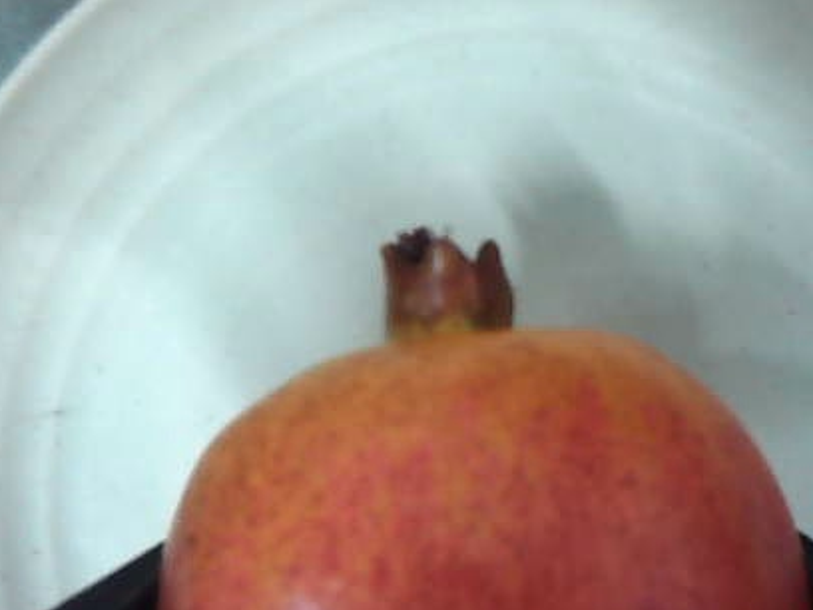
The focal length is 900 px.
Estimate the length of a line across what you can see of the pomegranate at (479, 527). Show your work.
Physical size ≈ 6.3 cm
Edge pixels: (174, 527), (794, 527)
Size in the image = 794 - 174 = 620 px
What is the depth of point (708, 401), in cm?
9.5
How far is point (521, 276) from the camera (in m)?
0.14
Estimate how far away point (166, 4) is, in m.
0.13
